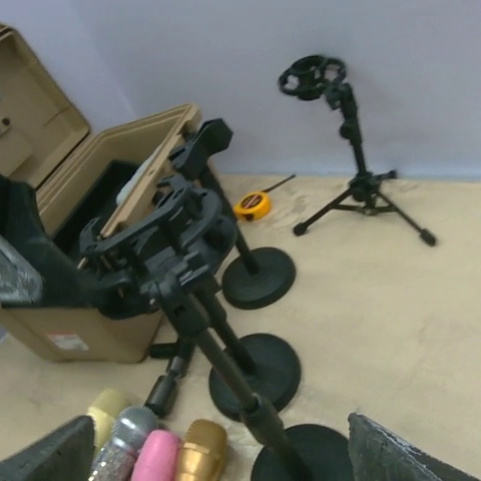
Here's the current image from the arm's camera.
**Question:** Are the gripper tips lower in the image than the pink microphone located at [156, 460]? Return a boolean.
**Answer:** false

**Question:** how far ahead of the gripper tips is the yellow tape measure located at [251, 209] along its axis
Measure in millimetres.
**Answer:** ~334 mm

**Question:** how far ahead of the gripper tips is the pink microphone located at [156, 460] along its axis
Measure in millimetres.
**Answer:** ~41 mm

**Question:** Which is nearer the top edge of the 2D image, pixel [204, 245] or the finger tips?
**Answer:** pixel [204, 245]

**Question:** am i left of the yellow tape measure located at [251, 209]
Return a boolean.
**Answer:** true

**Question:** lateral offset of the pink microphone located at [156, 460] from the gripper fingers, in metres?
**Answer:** 0.055 m left

